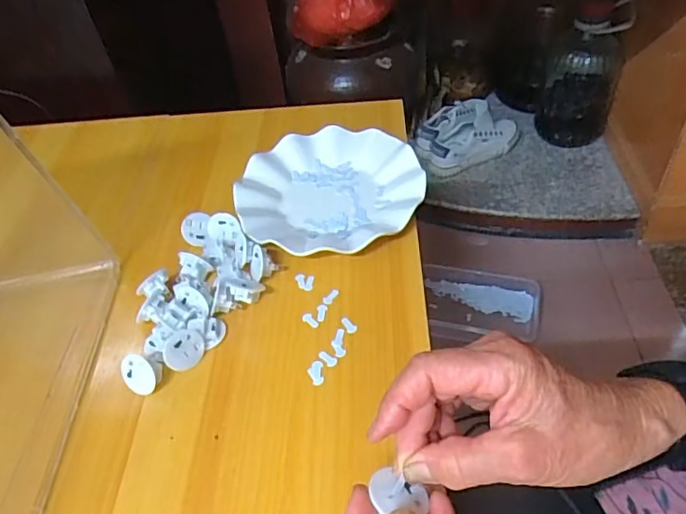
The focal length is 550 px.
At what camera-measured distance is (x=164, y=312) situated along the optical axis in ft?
1.46

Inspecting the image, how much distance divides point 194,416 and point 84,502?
0.09 metres

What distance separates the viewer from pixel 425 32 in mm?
1243

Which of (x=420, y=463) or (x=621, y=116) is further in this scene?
(x=621, y=116)

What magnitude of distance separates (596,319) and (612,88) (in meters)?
0.53

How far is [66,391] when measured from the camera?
0.43 meters

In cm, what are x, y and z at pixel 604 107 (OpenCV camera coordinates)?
(58.0, -33.2, 120.4)

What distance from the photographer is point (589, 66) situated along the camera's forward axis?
3.792ft

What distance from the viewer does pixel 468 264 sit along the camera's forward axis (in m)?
1.24

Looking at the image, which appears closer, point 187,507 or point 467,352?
point 467,352

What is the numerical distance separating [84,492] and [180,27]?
100.1cm

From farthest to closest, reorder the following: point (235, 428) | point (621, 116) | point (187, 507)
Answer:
point (621, 116), point (235, 428), point (187, 507)

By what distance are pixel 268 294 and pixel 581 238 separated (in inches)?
36.06

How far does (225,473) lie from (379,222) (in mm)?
258

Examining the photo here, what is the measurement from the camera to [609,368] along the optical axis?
965 millimetres

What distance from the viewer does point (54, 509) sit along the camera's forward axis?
36.4cm

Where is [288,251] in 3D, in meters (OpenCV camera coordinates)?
(-0.048, -0.005, 0.489)

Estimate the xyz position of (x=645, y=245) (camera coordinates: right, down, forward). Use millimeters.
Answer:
(638, -24, 1144)

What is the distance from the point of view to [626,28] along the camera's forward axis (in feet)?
3.53

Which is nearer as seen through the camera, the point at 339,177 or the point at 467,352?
the point at 467,352

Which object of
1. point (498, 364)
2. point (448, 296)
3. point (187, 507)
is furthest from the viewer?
point (448, 296)

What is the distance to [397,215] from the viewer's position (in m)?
0.51

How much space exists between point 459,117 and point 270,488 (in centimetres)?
111.6
